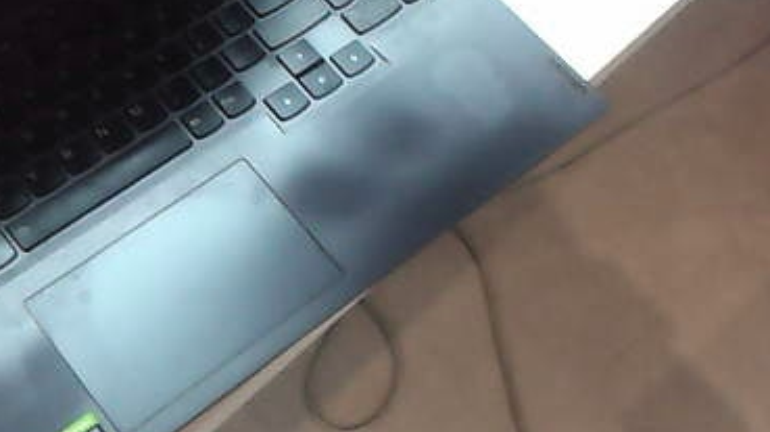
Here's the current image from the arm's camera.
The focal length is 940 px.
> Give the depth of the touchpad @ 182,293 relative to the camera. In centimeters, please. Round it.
Around 42 cm.
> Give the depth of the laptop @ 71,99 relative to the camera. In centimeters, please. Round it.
Around 45 cm.
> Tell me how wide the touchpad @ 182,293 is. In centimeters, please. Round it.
Around 7 cm.
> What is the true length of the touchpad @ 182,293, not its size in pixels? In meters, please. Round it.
Around 0.12 m.
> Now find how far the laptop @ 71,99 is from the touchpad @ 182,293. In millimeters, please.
Around 114 mm.
